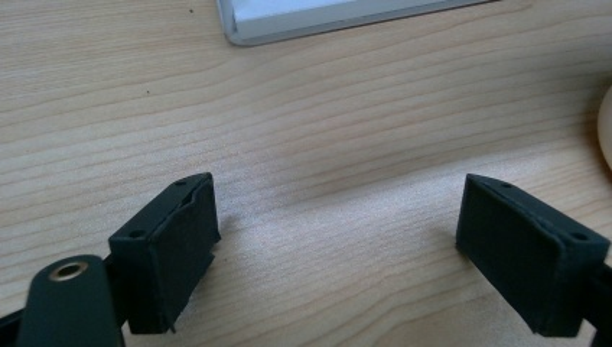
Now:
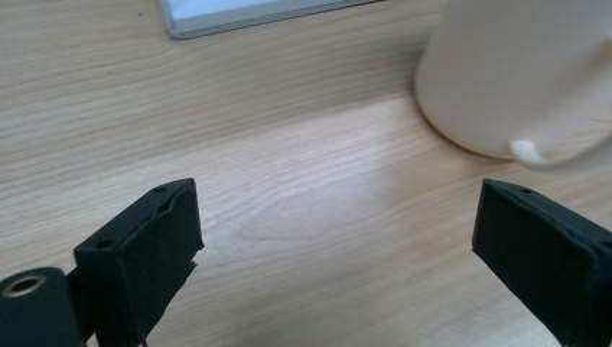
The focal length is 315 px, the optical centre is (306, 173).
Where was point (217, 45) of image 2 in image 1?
[291, 57]
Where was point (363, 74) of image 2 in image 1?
[504, 108]
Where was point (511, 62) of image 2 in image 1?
out of view
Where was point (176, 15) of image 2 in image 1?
[241, 14]
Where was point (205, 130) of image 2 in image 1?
[278, 190]
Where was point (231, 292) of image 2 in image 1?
out of view
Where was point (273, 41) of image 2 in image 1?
[369, 53]
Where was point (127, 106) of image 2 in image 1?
[168, 144]
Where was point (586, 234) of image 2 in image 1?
on the gripper
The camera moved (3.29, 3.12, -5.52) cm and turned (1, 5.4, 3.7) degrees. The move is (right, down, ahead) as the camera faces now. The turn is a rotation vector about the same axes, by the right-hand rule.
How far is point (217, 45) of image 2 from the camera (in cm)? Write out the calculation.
Match in image 1: (291, 57)
Lens distortion: small
Corrected for the turn = (291, 57) rotated by (-1, -5.4, -3.7) degrees = (254, 64)
Shift in x = 254 - 217 = 37 px
Pixels from centre = 254 - 306 = -52 px
Depth = (focal length * move right - pixels from centre * move ahead) / shift = (315 * 3.29 - (-52) * (-5.52)) / 37 = (1036.35 - 287.04) / 37 = 749.31 / 37 = 20.3 cm
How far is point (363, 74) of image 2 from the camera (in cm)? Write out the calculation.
Match in image 1: (504, 108)
Lens distortion: small
Corrected for the turn = (504, 108) rotated by (-1, -5.4, -3.7) degrees = (460, 106)
Shift in x = 460 - 363 = 97 px
Pixels from centre = 460 - 306 = 154 px
Depth = (focal length * move right - pixels from centre * move ahead) / shift = (315 * 3.29 - 154 * (-5.52)) / 97 = (1036.35 - (-850.08)) / 97 = 1886.43 / 97 = 19.4 cm
